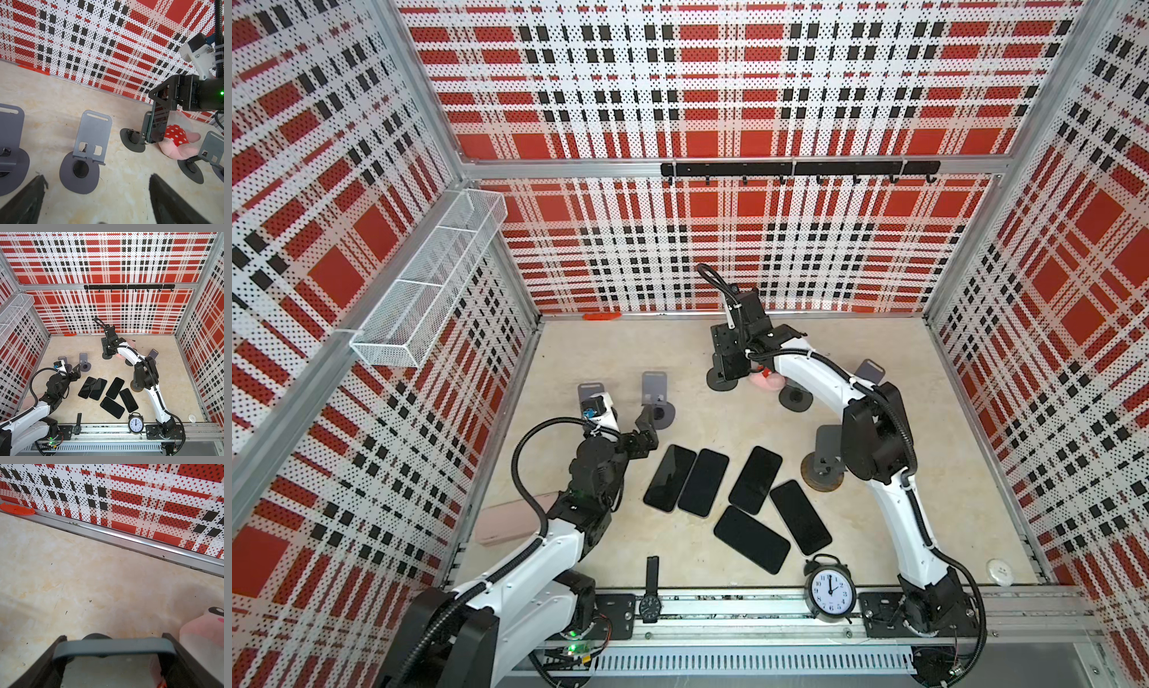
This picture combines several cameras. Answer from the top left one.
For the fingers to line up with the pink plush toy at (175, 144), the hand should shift 23cm right.
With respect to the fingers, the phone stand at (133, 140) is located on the right.
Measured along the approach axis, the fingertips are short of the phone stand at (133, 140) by 24cm.
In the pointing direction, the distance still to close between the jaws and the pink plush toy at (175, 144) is 22cm.
